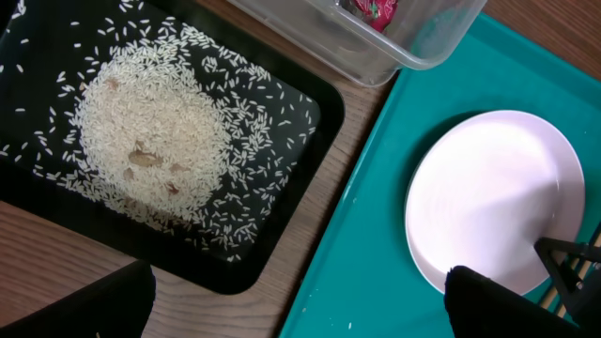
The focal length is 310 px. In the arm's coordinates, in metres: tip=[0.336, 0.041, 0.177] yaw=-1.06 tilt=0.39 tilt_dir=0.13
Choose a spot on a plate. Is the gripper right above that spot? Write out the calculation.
Plate: pixel (495, 197)
Going straight down, the gripper lands at: (270, 188)
Gap right in the image ≈ 0.222 m
Gap up in the image ≈ -0.012 m
Image right, in the arm's axes = (cos(yaw), sin(yaw)) = (cos(-1.06), sin(-1.06)) = (0.489, -0.872)
Image up, in the arm's axes = (-sin(yaw), cos(yaw)) = (0.872, 0.489)
Move = gap right * image right + gap up * image up = 0.222 * (0.489, -0.872) + (-0.012) * (0.872, 0.489) = (0.098, -0.199) m
Goal = tip + move = (0.336, 0.041) + (0.098, -0.199) = (0.434, -0.158) m
Distance to move = sqrt(0.098^2 + (-0.199)^2) = 0.222 m
Lined up (within 0.02 m)? 0.222 >= 0.02, so no
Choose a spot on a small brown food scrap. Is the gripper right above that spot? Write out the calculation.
Small brown food scrap: pixel (143, 159)
Going straight down, the gripper lands at: (270, 188)
Gap right in the image ≈ -0.105 m
Gap up in the image ≈ 0.026 m
Image right, in the arm's axes = (cos(yaw), sin(yaw)) = (cos(-1.06), sin(-1.06)) = (0.489, -0.872)
Image up, in the arm's axes = (-sin(yaw), cos(yaw)) = (0.872, 0.489)
Move = gap right * image right + gap up * image up = -0.105 * (0.489, -0.872) + 0.026 * (0.872, 0.489) = (-0.029, 0.104) m
Goal = tip + move = (0.336, 0.041) + (-0.029, 0.104) = (0.307, 0.145) m
Distance to move = sqrt((-0.029)^2 + 0.104^2) = 0.108 m
Lined up (within 0.02 m)? 0.108 >= 0.02, so no
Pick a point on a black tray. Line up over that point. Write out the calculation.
Black tray: pixel (28, 192)
Going straight down, the gripper lands at: (270, 188)
Gap right in the image ≈ -0.189 m
Gap up in the image ≈ 0.000 m
Image right, in the arm's axes = (cos(yaw), sin(yaw)) = (cos(-1.06), sin(-1.06)) = (0.489, -0.872)
Image up, in the arm's axes = (-sin(yaw), cos(yaw)) = (0.872, 0.489)
Move = gap right * image right + gap up * image up = -0.189 * (0.489, -0.872) + 0.000 * (0.872, 0.489) = (-0.092, 0.165) m
Goal = tip + move = (0.336, 0.041) + (-0.092, 0.165) = (0.244, 0.206) m
Distance to move = sqrt((-0.092)^2 + 0.165^2) = 0.189 m
Lined up already (within 0.02 m)? 0.189 >= 0.02, so no
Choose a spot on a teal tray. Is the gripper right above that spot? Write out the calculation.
Teal tray: pixel (366, 297)
Going straight down, the gripper lands at: (270, 188)
Gap right in the image ≈ 0.095 m
Gap up in the image ≈ -0.111 m
Image right, in the arm's axes = (cos(yaw), sin(yaw)) = (cos(-1.06), sin(-1.06)) = (0.489, -0.872)
Image up, in the arm's axes = (-sin(yaw), cos(yaw)) = (0.872, 0.489)
Move = gap right * image right + gap up * image up = 0.095 * (0.489, -0.872) + (-0.111) * (0.872, 0.489) = (-0.050, -0.137) m
Goal = tip + move = (0.336, 0.041) + (-0.050, -0.137) = (0.286, -0.096) m
Distance to move = sqrt((-0.050)^2 + (-0.137)^2) = 0.146 m
Lined up (within 0.02 m)? 0.146 >= 0.02, so no
